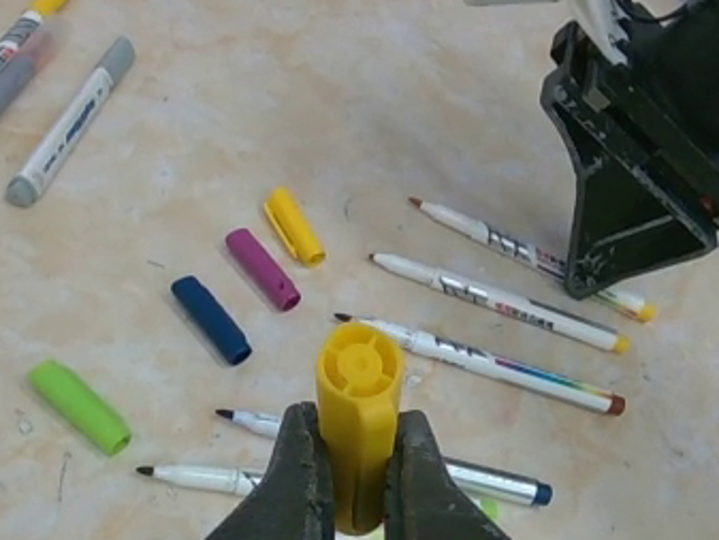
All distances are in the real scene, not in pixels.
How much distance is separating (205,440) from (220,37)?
25.7 centimetres

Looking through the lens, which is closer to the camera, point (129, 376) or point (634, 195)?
point (129, 376)

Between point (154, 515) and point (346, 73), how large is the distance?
29.1 cm

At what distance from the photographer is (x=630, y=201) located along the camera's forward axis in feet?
1.19

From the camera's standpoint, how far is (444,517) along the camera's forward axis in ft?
0.30

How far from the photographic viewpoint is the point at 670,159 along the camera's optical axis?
1.099ft

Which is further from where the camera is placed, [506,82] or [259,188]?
[506,82]

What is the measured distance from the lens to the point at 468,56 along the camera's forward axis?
21.22 inches

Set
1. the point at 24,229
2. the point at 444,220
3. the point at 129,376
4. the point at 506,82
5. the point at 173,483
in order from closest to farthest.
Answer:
the point at 173,483
the point at 129,376
the point at 24,229
the point at 444,220
the point at 506,82

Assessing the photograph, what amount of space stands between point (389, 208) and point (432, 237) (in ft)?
0.09

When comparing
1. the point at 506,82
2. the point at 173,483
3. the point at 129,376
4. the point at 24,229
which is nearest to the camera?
the point at 173,483

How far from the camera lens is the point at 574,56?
13.25 inches

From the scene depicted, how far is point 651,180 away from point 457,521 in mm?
282

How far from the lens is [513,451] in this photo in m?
0.34

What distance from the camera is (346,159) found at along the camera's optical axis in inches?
17.21

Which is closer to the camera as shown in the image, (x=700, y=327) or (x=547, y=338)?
(x=547, y=338)

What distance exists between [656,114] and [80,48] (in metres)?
0.28

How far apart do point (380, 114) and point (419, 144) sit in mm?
28

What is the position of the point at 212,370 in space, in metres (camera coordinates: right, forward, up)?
(-0.058, 0.328, -0.040)

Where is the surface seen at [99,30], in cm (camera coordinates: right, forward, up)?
(-13.7, 44.8, 12.6)

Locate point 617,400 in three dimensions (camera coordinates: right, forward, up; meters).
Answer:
(0.116, 0.369, -0.058)

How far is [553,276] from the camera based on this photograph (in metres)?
0.42

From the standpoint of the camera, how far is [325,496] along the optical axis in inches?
4.01
